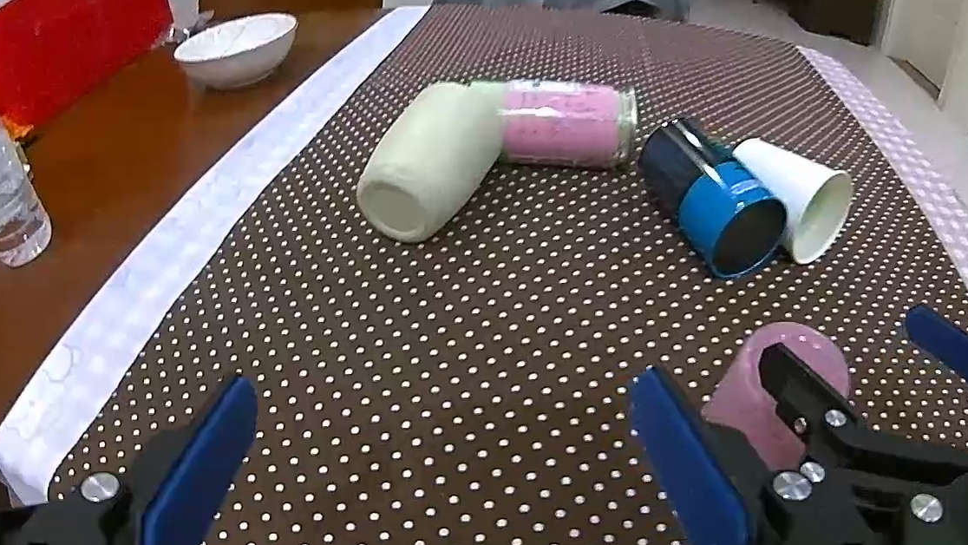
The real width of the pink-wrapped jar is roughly 6.4 centimeters.
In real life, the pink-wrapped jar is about 10.3 centimeters long.
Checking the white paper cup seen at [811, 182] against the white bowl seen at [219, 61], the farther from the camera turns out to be the white bowl.
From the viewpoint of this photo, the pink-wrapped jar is 39.0 centimeters away.
